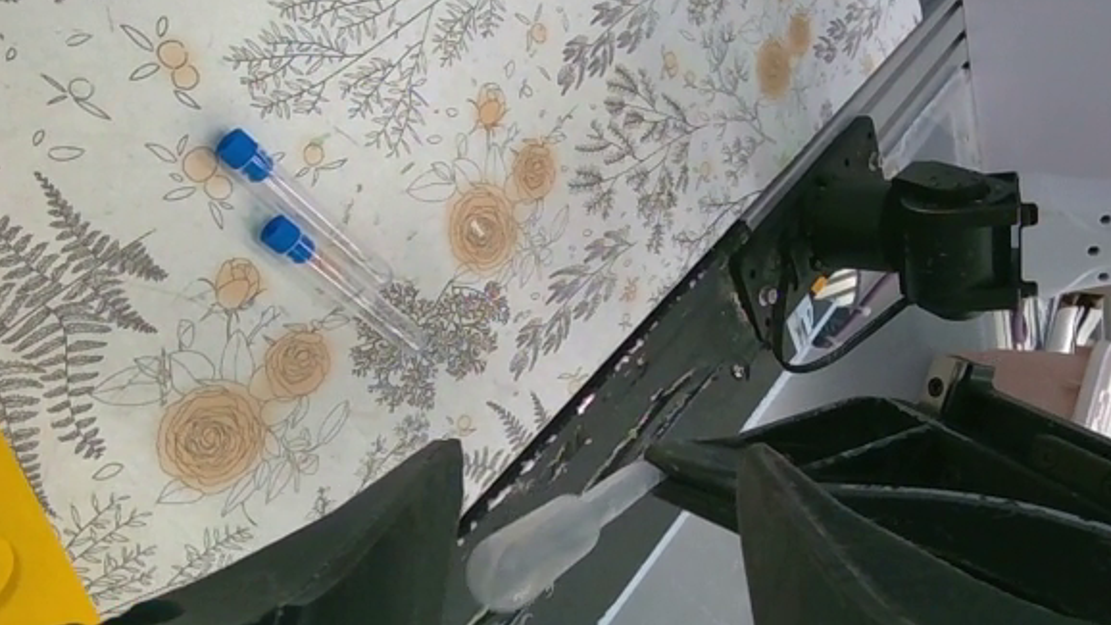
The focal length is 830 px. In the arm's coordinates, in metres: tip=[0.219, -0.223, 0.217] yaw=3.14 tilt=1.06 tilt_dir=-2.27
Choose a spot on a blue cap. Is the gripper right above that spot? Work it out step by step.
Blue cap: at (243, 150)
Going straight down, the gripper lands at: (159, 340)
Gap right in the image ≈ 0.027 m
Gap up in the image ≈ 0.065 m
Image right, in the arm's axes = (cos(yaw), sin(yaw)) = (cos(3.14), sin(3.14)) = (-1.000, 0.002)
Image up, in the arm's axes = (-sin(yaw), cos(yaw)) = (-0.002, -1.000)
Move = gap right * image right + gap up * image up = 0.027 * (-1.000, 0.002) + 0.065 * (-0.002, -1.000) = (-0.027, -0.065) m
Goal = tip + move = (0.219, -0.223) + (-0.027, -0.065) = (0.192, -0.288) m
Distance to move = sqrt((-0.027)^2 + (-0.065)^2) = 0.070 m
Lined up (within 0.02 m)? 0.070 >= 0.02, so no
